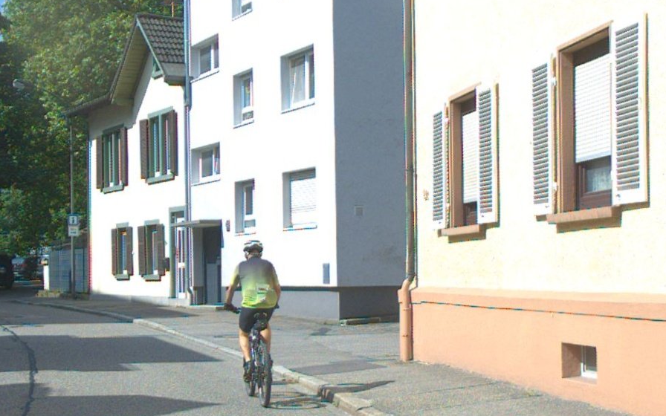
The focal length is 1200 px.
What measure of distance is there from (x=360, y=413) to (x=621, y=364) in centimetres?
285

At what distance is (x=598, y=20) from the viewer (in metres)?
11.2

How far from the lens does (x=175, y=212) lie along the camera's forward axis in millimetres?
37020

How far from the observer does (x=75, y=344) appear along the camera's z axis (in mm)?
22662

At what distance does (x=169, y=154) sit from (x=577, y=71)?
89.1ft

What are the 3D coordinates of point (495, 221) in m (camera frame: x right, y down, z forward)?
(1.82, 0.14, 13.63)

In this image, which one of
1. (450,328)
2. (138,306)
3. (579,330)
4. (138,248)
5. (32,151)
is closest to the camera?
(579,330)

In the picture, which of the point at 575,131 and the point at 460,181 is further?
the point at 460,181

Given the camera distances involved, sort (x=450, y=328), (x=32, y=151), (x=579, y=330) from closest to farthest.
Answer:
(x=579, y=330) → (x=450, y=328) → (x=32, y=151)

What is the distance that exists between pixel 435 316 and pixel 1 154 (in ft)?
136

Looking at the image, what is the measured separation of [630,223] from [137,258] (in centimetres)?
3071

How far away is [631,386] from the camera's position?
10278 mm

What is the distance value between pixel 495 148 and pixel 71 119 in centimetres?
4180

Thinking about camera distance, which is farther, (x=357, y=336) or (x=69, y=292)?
(x=69, y=292)

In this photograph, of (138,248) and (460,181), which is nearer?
(460,181)

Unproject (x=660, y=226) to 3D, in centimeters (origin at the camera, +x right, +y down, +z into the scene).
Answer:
(269, 15, 1004)

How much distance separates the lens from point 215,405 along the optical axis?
13021mm

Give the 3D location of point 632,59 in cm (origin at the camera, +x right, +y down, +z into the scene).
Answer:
(254, -120, 1043)

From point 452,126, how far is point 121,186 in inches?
1078

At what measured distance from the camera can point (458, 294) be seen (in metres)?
14.8

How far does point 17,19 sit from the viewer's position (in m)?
59.2

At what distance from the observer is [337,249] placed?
2778 cm

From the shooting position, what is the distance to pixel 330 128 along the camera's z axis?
28.1 meters
